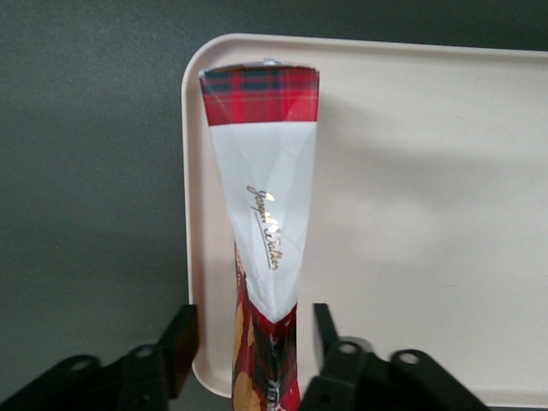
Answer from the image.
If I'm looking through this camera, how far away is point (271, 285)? about 121 millimetres
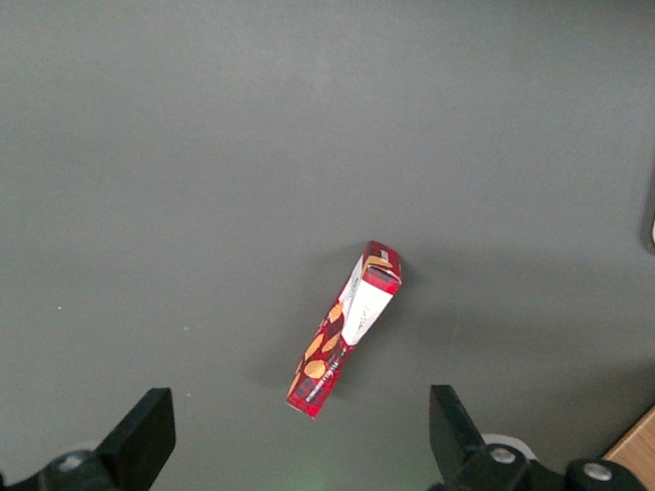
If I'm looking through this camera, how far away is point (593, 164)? about 513 millimetres
